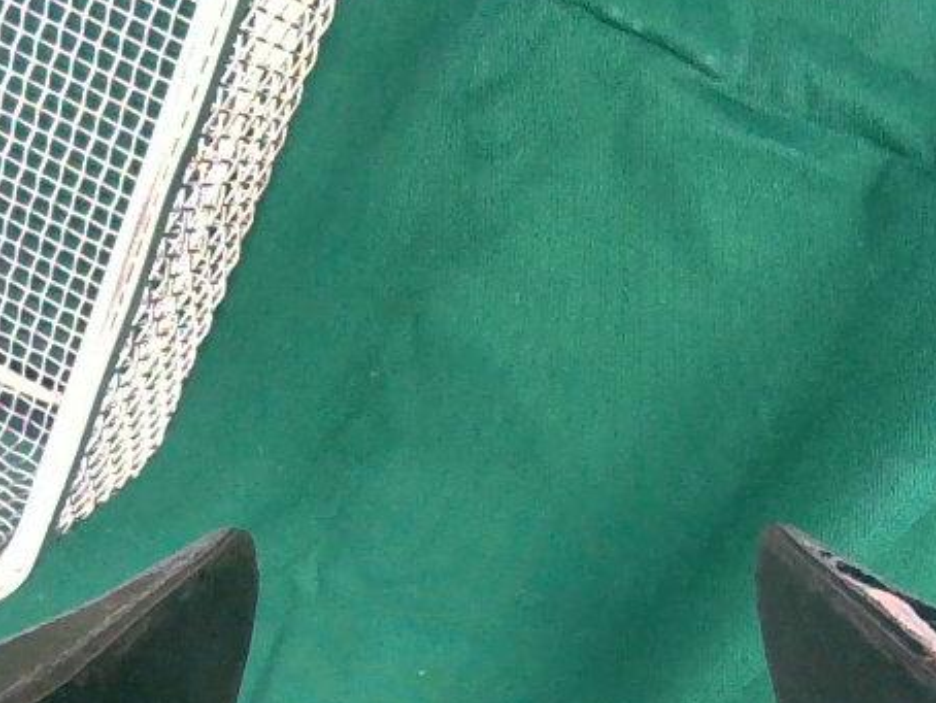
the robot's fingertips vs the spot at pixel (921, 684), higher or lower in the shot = higher
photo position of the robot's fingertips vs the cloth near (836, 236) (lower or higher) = lower
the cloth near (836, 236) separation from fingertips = 5 in
